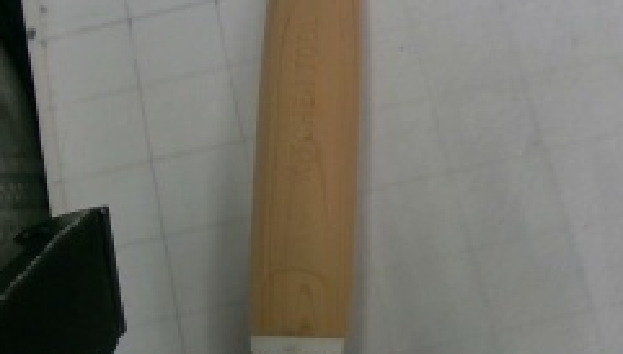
**Please report the distance between the lens and the strainer near column 303, row 282.**
120 mm

**Which is farther from the spot the photo was taken from, point column 50, row 135 or point column 319, row 350?**
point column 50, row 135

**what is distance of the wooden handle near column 306, row 138 to the camera**
126 mm

**What is the distance between the camera and point column 564, row 337?**
127 mm

**what's the real distance the wooden handle near column 306, row 138 to point column 192, row 45**
46 mm

**Tell me the distance between the camera and point column 146, row 109.**
147 mm

